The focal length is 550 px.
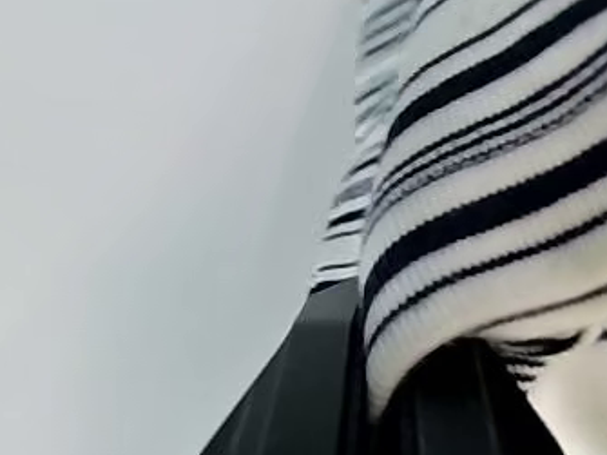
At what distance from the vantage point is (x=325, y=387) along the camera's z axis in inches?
2.36

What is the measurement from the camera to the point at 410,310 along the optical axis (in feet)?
0.20

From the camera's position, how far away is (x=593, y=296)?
0.06 meters

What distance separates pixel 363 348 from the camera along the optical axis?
0.215 ft

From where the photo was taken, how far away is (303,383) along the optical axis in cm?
6.1

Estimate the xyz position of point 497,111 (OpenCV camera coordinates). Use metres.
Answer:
(0.026, -0.016, 0.071)

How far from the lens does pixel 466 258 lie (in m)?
0.06

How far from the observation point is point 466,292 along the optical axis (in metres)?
0.06

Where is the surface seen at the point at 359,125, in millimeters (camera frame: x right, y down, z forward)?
(19, -34, 184)

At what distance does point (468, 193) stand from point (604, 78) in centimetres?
2.2

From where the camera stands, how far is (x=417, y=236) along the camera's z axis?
0.07 m

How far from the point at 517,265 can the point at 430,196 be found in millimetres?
14

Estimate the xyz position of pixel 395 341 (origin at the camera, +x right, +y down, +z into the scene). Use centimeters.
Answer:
(1.1, 1.3, 6.2)

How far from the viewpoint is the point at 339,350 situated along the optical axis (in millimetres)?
63
